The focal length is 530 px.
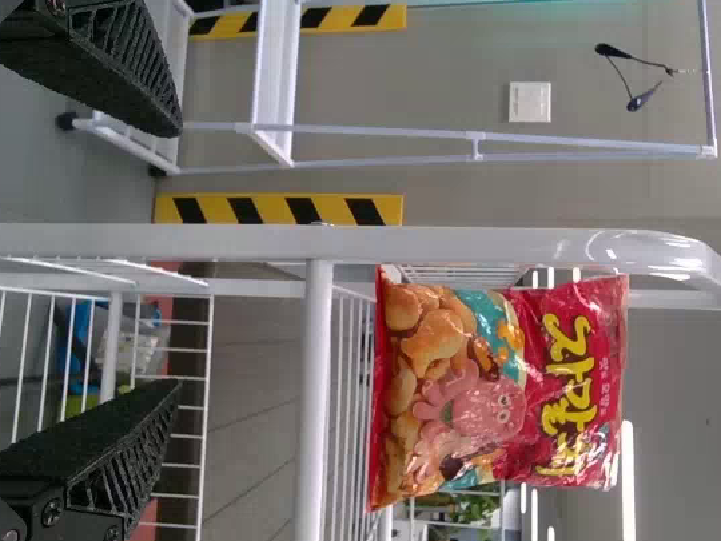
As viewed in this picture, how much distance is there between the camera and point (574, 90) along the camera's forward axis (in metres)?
1.498

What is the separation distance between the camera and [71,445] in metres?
0.117

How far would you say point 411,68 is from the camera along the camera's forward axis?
5.344 feet

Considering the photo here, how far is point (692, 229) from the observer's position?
1.455m

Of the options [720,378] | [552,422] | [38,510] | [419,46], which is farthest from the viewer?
[720,378]

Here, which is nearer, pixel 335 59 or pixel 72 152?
pixel 72 152

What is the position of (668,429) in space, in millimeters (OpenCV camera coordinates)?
(1957, 1013, 3248)

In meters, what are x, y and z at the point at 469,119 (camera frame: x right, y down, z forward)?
(0.330, -0.457, 1.561)

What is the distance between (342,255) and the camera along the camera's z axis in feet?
0.769

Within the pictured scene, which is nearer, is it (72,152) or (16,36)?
(16,36)

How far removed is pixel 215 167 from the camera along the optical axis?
63.61 inches

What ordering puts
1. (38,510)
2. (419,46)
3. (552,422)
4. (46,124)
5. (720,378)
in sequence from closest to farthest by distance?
(38,510) < (552,422) < (46,124) < (419,46) < (720,378)

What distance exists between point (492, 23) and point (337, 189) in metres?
0.707

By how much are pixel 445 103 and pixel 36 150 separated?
3.577 ft

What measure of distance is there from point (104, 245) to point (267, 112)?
1200 millimetres

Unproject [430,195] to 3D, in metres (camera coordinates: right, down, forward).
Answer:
(0.210, -0.224, 1.556)

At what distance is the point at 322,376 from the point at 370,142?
1409 mm

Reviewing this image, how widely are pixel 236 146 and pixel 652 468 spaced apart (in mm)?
3587

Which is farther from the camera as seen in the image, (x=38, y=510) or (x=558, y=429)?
(x=558, y=429)

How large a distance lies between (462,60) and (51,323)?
4.346 feet

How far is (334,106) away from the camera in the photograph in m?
1.664

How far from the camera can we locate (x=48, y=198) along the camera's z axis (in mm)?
1243

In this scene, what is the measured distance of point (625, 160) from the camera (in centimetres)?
143.4
